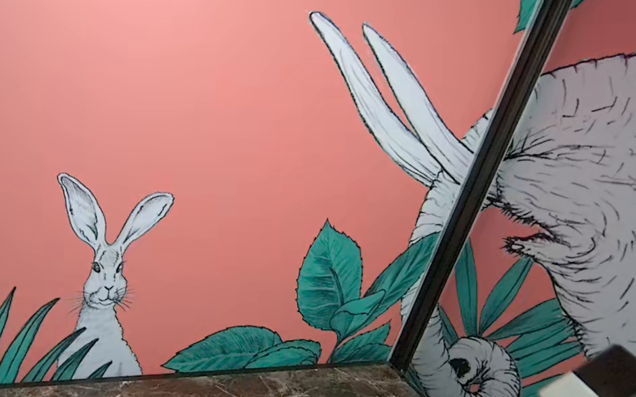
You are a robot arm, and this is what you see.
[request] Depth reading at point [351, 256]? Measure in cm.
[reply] Approximately 88.6 centimetres.
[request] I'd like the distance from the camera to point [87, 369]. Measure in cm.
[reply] Close to 62.6 centimetres.
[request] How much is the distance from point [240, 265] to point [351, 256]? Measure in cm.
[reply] Around 23.3 centimetres, point to point.
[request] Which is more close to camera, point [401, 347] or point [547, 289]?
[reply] That's point [547, 289].
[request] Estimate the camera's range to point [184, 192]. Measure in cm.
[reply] About 64.9 centimetres.
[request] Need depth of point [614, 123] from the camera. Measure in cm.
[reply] Its depth is about 84.1 centimetres.
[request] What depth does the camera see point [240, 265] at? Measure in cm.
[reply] Point [240, 265] sits about 74.4 centimetres away.
